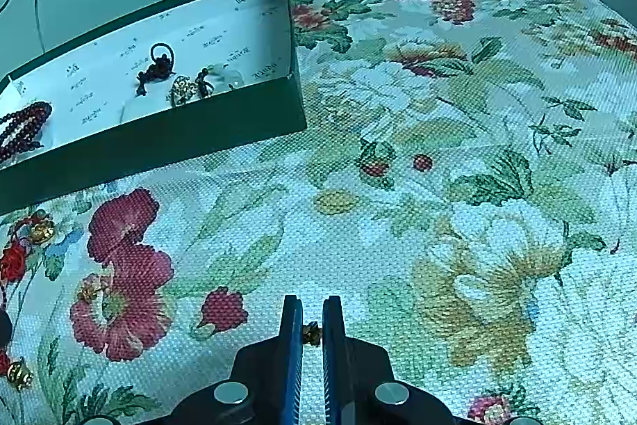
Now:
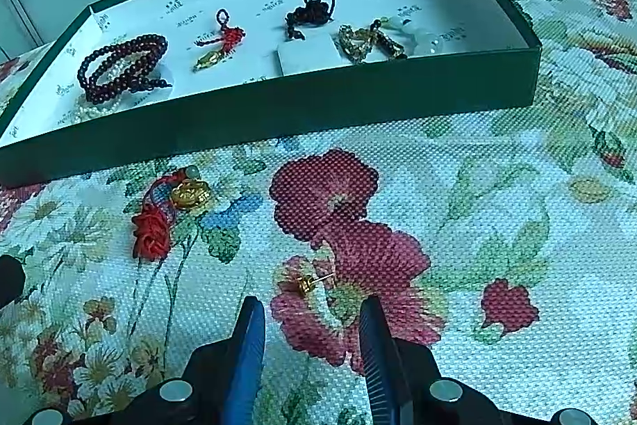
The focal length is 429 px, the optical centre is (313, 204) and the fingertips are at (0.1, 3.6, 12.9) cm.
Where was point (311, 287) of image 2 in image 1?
[95, 296]
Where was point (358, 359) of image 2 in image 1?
[112, 348]
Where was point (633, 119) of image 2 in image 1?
[419, 125]
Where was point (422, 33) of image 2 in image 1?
[231, 75]
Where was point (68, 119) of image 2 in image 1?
out of view
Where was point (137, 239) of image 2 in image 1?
[2, 266]
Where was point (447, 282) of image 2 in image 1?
[181, 290]
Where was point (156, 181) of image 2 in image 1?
[20, 223]
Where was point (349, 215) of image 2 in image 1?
[131, 241]
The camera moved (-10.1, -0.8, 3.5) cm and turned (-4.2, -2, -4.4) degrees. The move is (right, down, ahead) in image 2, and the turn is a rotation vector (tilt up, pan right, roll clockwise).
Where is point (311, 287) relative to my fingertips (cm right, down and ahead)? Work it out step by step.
Match in image 1: (95, 296)
Lens distortion: too large to triangulate
Estimated depth ~ 15.7 cm
Right of the camera = (x - centre x) * depth / focal length = (311 - 313) * 15.7 / 429 = -0.1 cm
Down from the camera = (y - centre y) * depth / focal length = (287 - 204) * 15.7 / 429 = 3.0 cm
Offset = (right, down, depth) - fingertips = (-0.1, 3.0, 15.7) - (0.1, 3.6, 12.9) = (-0.2, -0.6, 2.8) cm
Between the fingers? no
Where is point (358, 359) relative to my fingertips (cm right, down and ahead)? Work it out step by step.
Match in image 1: (112, 348)
Lens distortion: too large to triangulate
Estimated depth ~ 13.6 cm
Right of the camera ~ 1.5 cm
Down from the camera ~ 5.2 cm
Offset = (right, down, depth) - fingertips = (1.5, 5.2, 13.6) - (0.1, 3.6, 12.9) = (1.4, 1.6, 0.7) cm
Between the fingers? maybe
